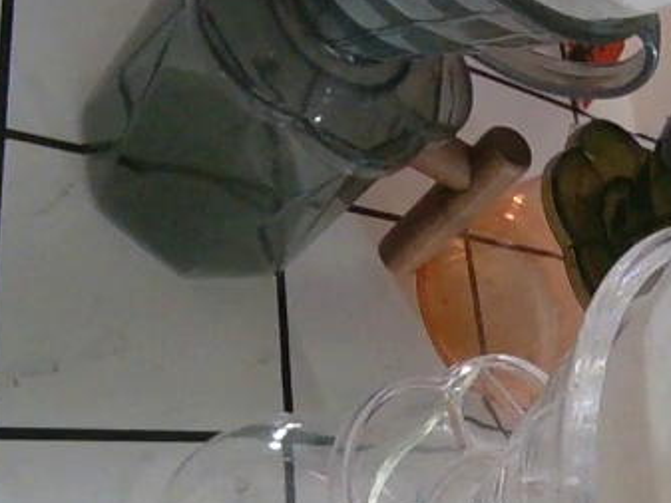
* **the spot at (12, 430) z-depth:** 242 mm
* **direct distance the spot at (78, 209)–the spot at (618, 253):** 187 mm
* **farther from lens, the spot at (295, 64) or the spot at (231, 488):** the spot at (231, 488)
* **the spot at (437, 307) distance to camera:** 340 mm
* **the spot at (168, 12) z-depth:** 230 mm
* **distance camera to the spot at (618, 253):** 272 mm
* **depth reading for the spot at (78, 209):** 280 mm
